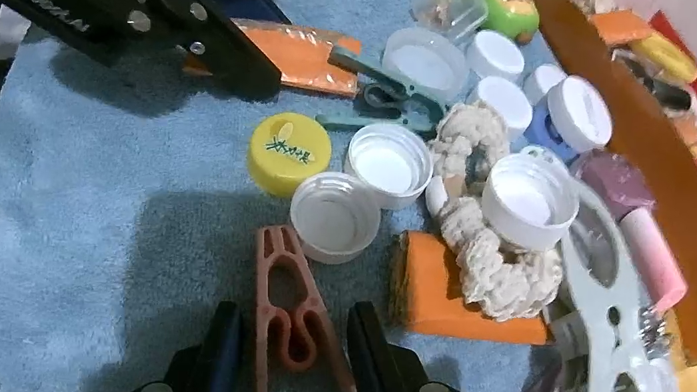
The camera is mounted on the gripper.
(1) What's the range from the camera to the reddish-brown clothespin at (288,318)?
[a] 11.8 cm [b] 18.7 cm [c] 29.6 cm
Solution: [a]
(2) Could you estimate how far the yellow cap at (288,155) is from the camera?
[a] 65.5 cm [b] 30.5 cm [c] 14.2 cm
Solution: [c]
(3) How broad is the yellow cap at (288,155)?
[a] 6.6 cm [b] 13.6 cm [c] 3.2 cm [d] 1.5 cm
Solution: [c]
